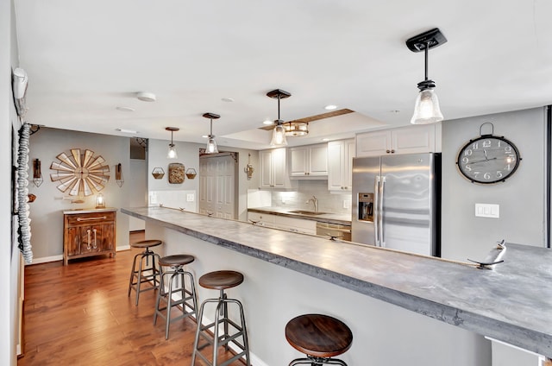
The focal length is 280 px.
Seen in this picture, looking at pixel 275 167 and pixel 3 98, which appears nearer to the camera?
pixel 3 98

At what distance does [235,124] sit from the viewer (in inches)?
141

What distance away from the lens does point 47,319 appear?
9.21 ft

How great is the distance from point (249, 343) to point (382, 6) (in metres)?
2.27

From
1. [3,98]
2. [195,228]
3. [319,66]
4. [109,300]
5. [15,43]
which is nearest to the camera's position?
[3,98]

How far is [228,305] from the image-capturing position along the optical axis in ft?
7.84

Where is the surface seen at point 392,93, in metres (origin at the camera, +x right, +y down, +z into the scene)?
(0.94, -0.72, 2.27)

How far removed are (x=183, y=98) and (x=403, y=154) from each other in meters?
2.57

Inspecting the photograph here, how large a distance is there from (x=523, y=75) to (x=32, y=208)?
21.2 ft

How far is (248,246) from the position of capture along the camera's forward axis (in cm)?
168

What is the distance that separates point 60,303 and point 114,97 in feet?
8.10

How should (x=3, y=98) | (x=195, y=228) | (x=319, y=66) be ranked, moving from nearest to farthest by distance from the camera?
(x=3, y=98), (x=319, y=66), (x=195, y=228)

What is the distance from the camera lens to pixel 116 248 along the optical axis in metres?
5.31

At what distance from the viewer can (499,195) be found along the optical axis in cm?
287

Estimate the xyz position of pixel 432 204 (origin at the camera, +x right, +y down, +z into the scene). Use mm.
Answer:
(1816, 245, 3258)

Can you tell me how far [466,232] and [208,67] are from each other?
312 centimetres

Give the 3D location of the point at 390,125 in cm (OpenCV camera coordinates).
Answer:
(141, -71, 346)

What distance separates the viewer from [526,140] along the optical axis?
106 inches

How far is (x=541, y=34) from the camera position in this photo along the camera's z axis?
1.35 m

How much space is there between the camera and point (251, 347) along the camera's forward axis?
212 cm

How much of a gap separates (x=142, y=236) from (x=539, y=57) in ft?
25.4

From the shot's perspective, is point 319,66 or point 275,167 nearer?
point 319,66

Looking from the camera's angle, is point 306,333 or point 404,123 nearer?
point 306,333
